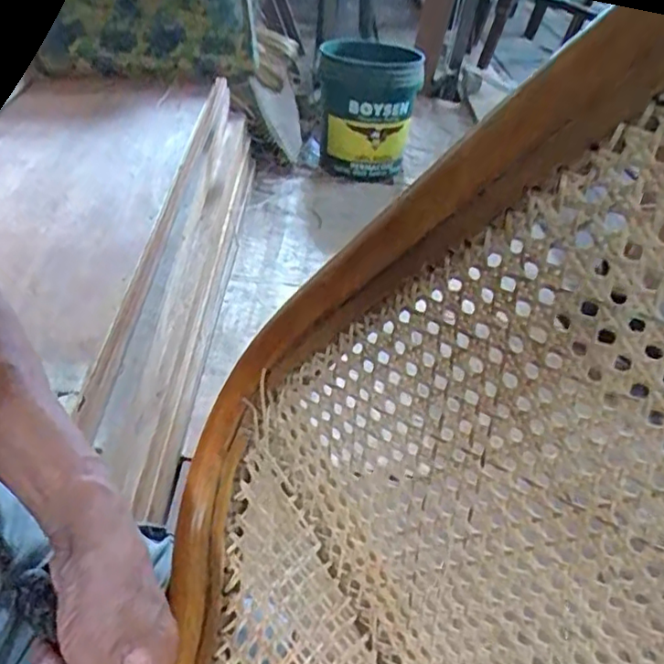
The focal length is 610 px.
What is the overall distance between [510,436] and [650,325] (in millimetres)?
88

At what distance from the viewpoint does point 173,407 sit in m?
0.889

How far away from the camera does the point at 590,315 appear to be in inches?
9.99

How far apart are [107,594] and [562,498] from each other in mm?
238

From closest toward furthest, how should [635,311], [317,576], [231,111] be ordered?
[635,311] < [317,576] < [231,111]

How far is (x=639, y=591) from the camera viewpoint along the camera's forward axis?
0.279 meters

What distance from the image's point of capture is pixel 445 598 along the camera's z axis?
1.170 ft

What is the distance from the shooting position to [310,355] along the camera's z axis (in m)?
0.379

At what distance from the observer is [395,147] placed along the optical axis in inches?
75.76

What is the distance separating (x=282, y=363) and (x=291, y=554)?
13.3 centimetres

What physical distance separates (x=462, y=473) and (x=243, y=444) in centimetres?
16.1

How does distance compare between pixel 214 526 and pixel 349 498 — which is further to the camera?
pixel 214 526

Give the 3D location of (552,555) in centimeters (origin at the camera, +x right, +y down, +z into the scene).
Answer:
(10.9, 11.1, 30.3)

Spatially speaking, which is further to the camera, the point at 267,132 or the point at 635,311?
the point at 267,132

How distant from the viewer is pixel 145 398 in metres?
0.796

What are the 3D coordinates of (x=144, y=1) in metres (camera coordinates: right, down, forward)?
(-0.402, -0.711, 1.316)

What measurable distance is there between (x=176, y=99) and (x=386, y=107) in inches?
25.21

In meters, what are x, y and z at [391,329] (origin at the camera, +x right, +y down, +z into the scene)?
(0.033, -0.001, 0.332)

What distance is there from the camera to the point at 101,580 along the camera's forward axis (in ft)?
1.074

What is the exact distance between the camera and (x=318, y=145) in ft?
6.980

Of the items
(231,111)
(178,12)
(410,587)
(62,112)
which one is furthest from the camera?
(231,111)

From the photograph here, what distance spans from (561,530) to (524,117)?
0.192 m

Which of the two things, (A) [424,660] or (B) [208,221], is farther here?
(B) [208,221]
